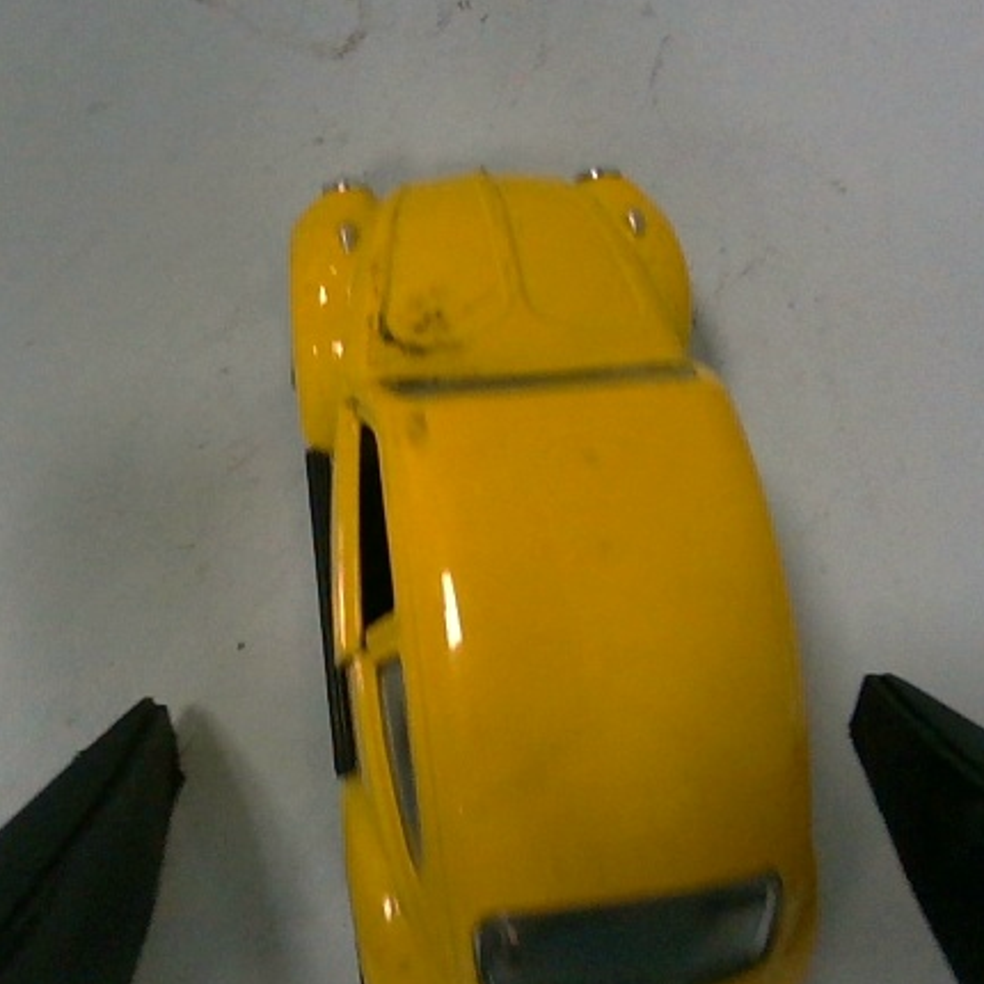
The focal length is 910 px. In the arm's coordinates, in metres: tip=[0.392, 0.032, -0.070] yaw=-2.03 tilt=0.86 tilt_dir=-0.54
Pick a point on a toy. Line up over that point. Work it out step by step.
Toy: pixel (550, 632)
Going straight down, the gripper lands at: (472, 709)
Error right in the image ~ 0.001 m
Error up in the image ~ 0.003 m
Image right, in the arm's axes = (cos(yaw), sin(yaw)) = (cos(-2.03), sin(-2.03)) = (-0.443, -0.896)
Image up, in the arm's axes = (-sin(yaw), cos(yaw)) = (0.896, -0.443)
Move = error right * image right + error up * image up = 0.001 * (-0.443, -0.896) + 0.003 * (0.896, -0.443) = (0.002, -0.002) m
New position = tip + move = (0.392, 0.032) + (0.002, -0.002) = (0.394, 0.030) m
Distance to move = sqrt(0.002**2 + (-0.002)**2) = 0.003 m
Lined up before the move (within 0.02 m)? 0.003 < 0.02, so yes
